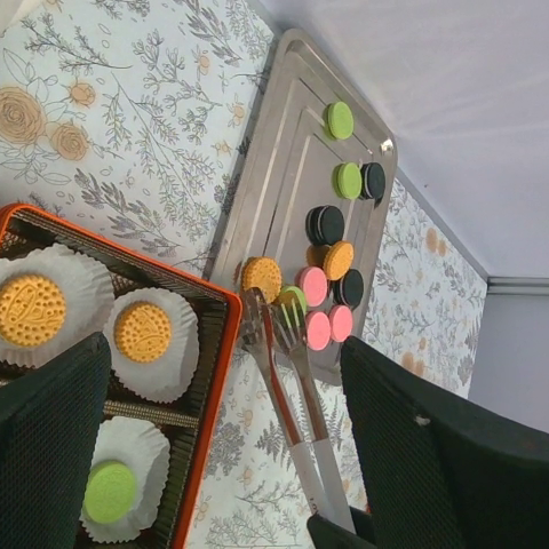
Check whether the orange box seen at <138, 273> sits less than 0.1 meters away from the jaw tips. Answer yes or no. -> No
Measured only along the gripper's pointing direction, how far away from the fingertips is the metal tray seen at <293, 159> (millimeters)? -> Approx. 366 millimeters
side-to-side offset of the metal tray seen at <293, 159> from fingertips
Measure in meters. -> Right 0.067 meters
